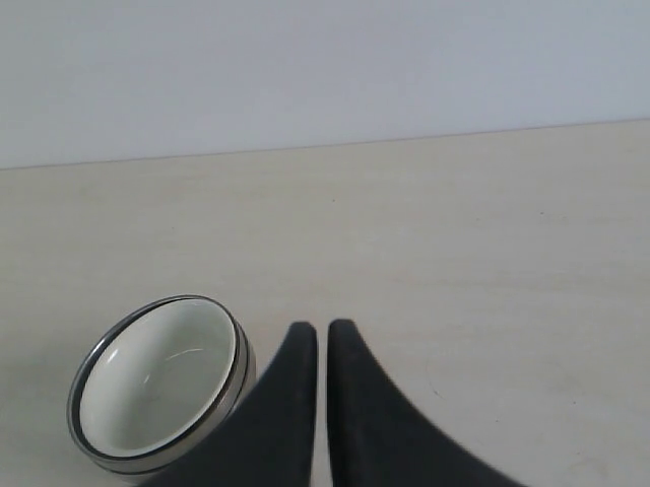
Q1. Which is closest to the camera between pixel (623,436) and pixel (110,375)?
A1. pixel (623,436)

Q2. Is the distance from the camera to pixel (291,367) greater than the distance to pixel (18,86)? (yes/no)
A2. no

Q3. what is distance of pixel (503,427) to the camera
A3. 14 in

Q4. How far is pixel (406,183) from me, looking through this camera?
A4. 24 in

